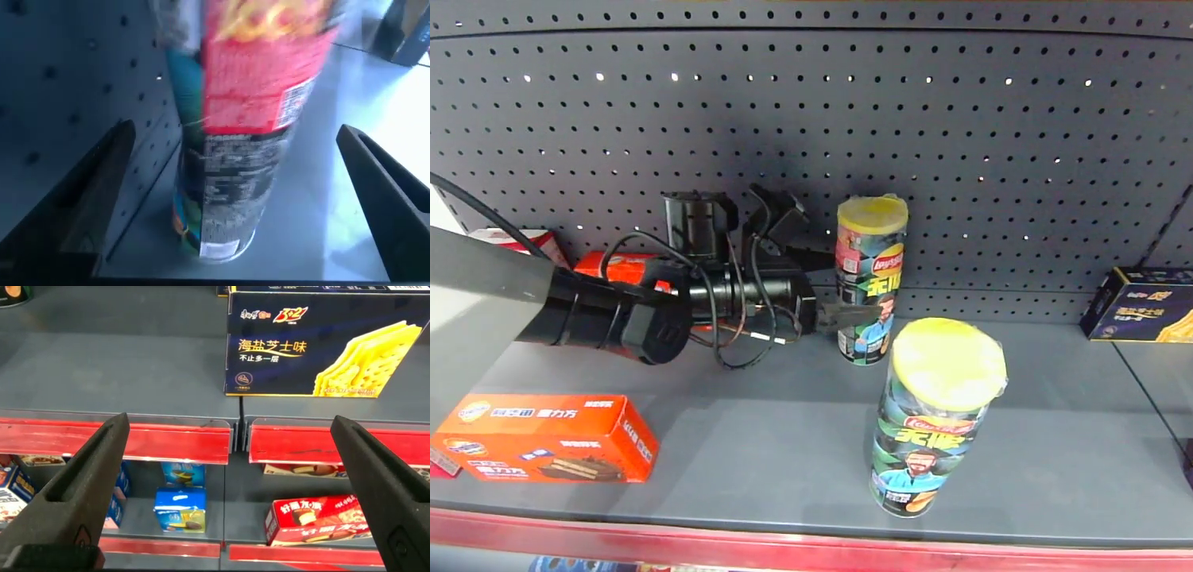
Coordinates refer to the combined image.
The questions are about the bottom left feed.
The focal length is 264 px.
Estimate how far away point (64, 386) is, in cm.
28.6
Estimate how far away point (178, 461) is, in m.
0.27
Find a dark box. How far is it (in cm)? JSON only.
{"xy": [324, 342], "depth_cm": 22.2}
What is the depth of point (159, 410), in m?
0.26
